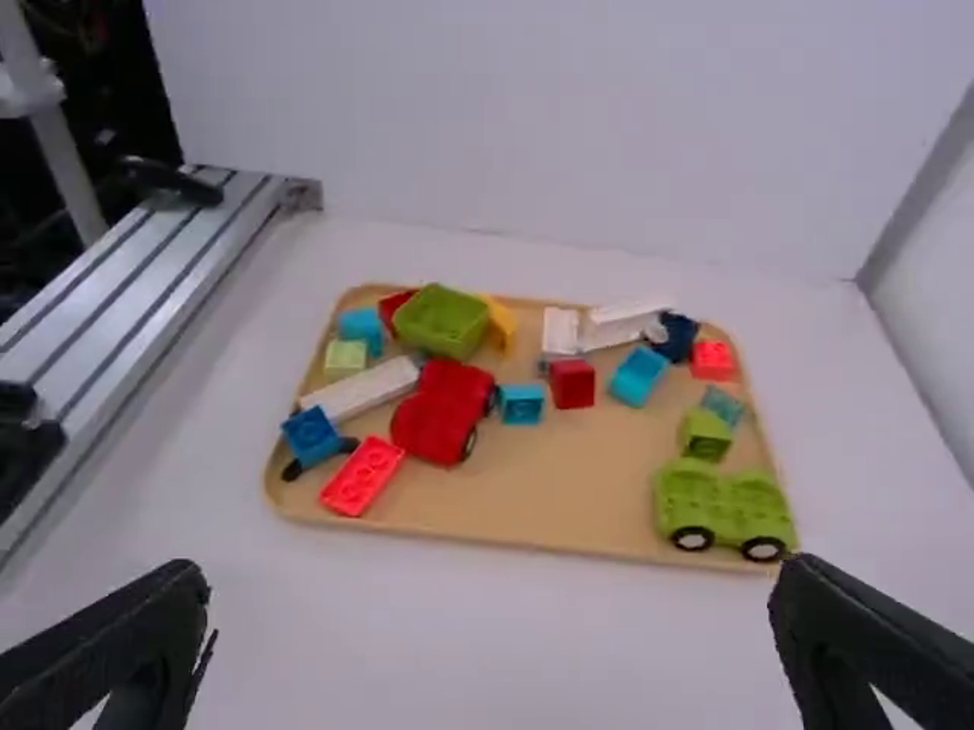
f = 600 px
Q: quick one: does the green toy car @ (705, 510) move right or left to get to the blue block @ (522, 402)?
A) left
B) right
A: A
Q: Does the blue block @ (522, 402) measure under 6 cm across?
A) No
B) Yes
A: B
